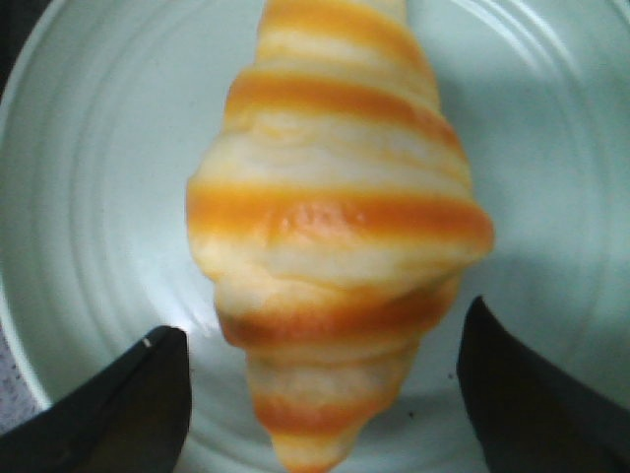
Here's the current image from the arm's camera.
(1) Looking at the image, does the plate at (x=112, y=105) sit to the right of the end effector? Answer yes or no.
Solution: no
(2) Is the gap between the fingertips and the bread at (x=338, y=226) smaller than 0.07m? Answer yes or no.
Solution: yes
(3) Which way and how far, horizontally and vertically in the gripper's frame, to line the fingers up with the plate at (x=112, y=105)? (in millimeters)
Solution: 67mm left, 52mm up
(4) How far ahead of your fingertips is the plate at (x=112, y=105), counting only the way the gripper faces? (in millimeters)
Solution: around 60mm
